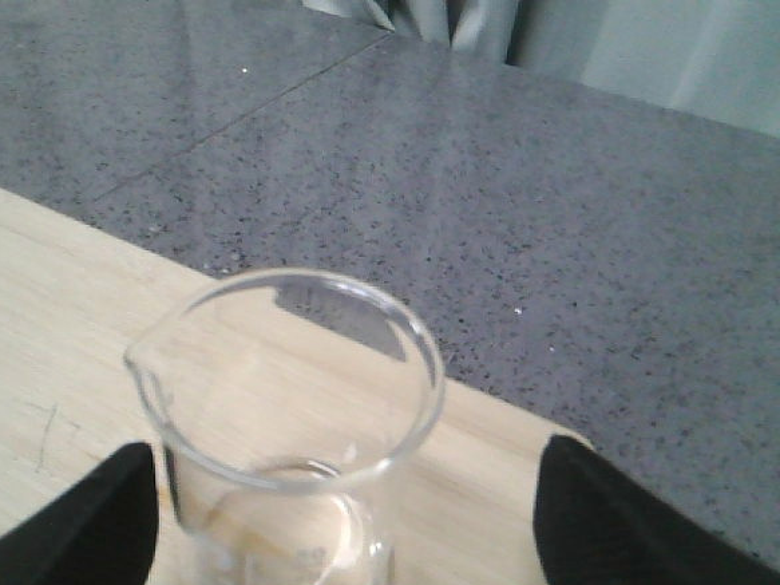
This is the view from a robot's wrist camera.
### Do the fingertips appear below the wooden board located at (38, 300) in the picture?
yes

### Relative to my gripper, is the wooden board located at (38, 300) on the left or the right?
left

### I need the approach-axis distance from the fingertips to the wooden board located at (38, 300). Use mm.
90mm

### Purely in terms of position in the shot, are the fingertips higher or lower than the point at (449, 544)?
higher

